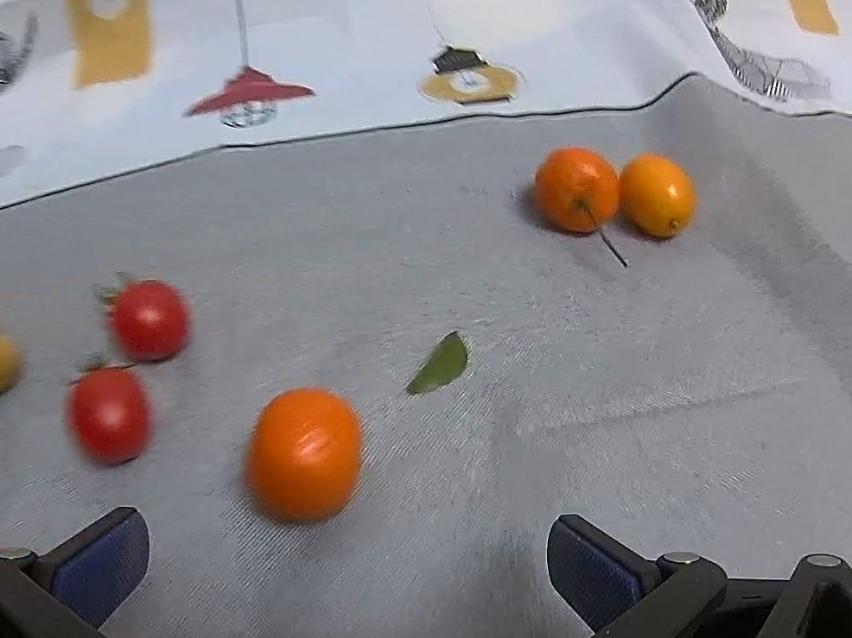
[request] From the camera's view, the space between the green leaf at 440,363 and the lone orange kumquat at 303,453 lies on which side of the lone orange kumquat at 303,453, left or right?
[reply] Right
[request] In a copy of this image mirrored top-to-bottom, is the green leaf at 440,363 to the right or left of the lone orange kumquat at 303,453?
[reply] Right
